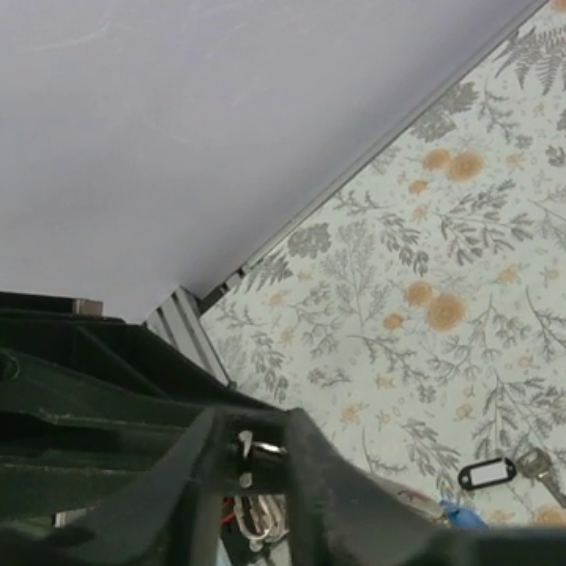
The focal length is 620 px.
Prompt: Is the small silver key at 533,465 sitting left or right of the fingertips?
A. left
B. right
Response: B.

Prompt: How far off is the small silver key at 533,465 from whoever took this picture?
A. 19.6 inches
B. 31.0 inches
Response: A.

